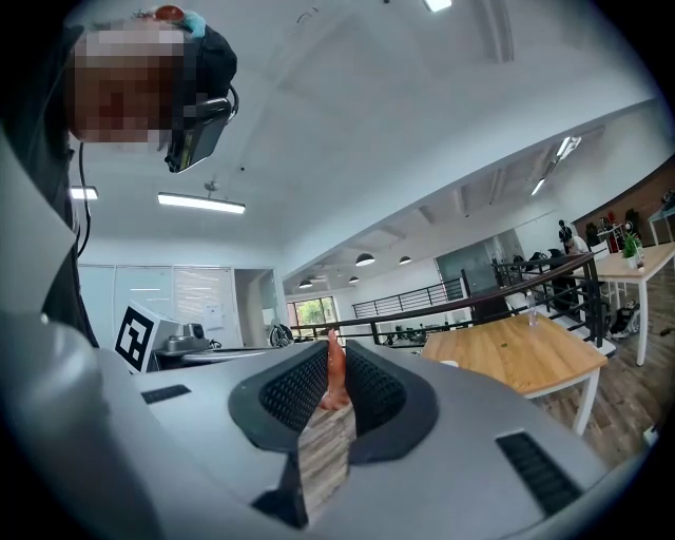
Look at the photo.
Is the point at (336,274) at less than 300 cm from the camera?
no
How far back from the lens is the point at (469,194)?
That's 377 cm.
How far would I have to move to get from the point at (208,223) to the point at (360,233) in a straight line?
The distance is about 284 cm.
